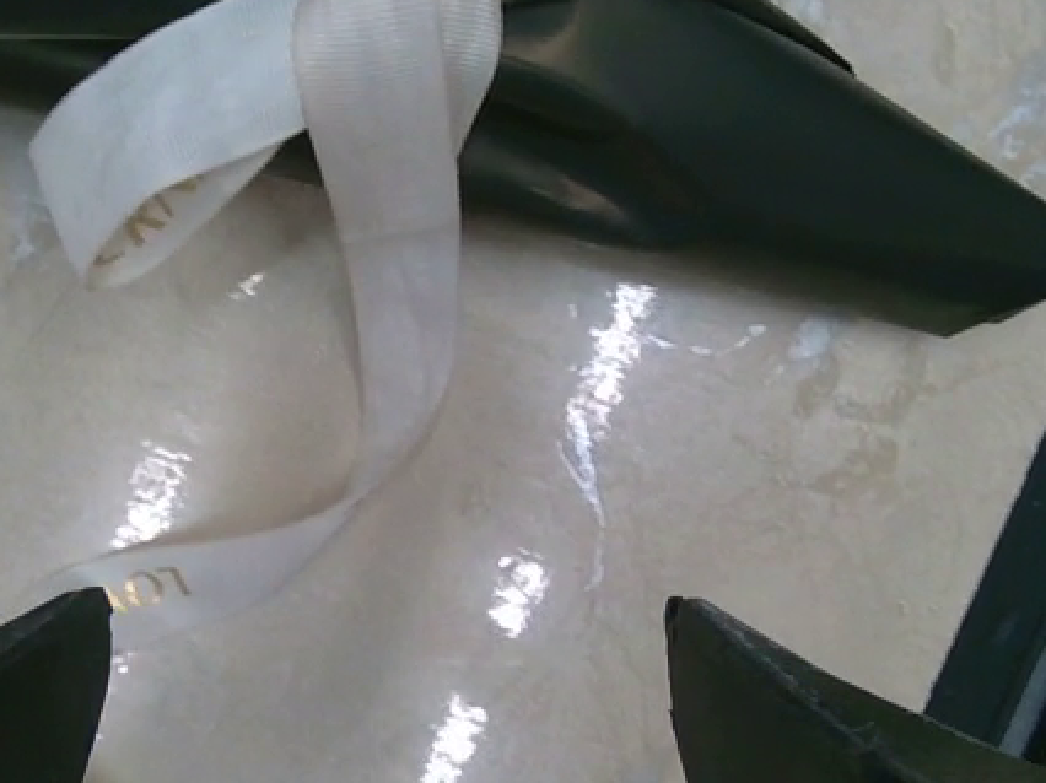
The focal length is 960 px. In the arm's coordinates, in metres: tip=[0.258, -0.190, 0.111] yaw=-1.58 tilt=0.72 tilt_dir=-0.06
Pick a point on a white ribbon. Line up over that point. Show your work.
White ribbon: pixel (369, 55)
Where the gripper would land: (381, 505)
Gap right in the picture: about -0.003 m
Gap up in the picture: about 0.091 m
Picture right, in the arm's axes = (cos(yaw), sin(yaw)) = (cos(-1.58), sin(-1.58)) = (-0.009, -1.000)
Picture up, in the arm's axes = (-sin(yaw), cos(yaw)) = (1.000, -0.009)
Move = gap right * picture right + gap up * picture up = -0.003 * (-0.009, -1.000) + 0.091 * (1.000, -0.009) = (0.091, 0.002) m
Target = tip + move = (0.258, -0.190) + (0.091, 0.002) = (0.349, -0.188) m
Length of the move = sqrt(0.091^2 + 0.002^2) = 0.091 m
Lined up already (within 0.02 m)? 0.091 >= 0.02, so no
